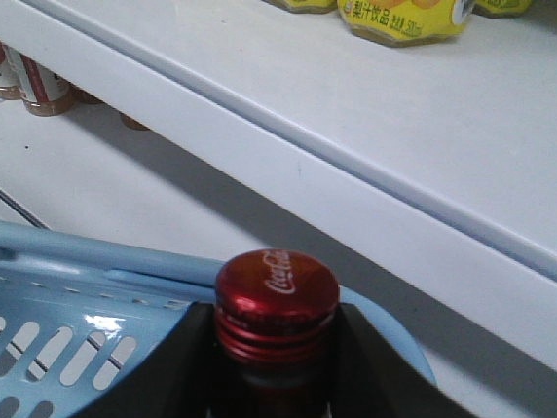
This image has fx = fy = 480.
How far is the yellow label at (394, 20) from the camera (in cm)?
25.8
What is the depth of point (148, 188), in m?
0.612
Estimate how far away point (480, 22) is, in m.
0.305
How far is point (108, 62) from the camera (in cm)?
25.3
